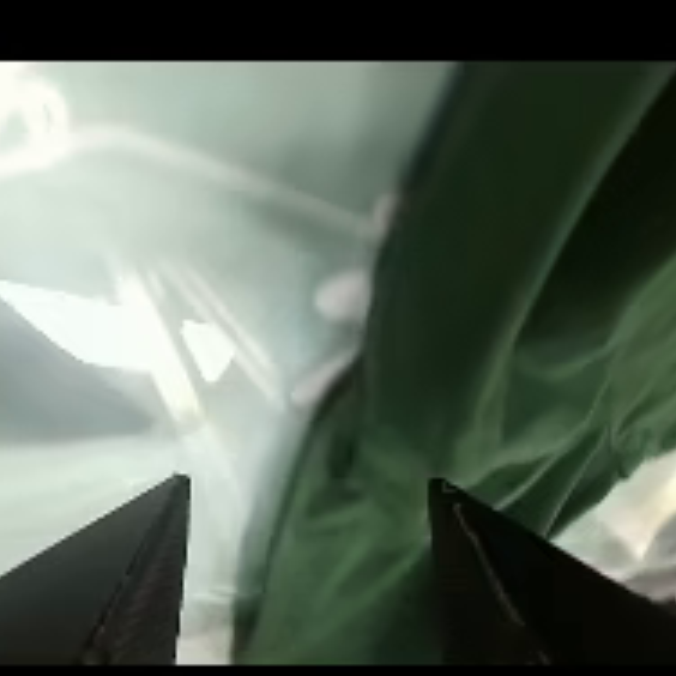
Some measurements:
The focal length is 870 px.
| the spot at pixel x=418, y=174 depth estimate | 17 centimetres. |
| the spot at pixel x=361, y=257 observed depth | 17 centimetres. |
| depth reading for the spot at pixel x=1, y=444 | 15 centimetres. |
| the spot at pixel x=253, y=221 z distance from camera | 15 centimetres. |
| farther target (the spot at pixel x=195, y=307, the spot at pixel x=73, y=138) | The spot at pixel x=195, y=307. |
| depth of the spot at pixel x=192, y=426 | 18 centimetres. |
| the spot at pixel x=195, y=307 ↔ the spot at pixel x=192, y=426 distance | 3 centimetres. |
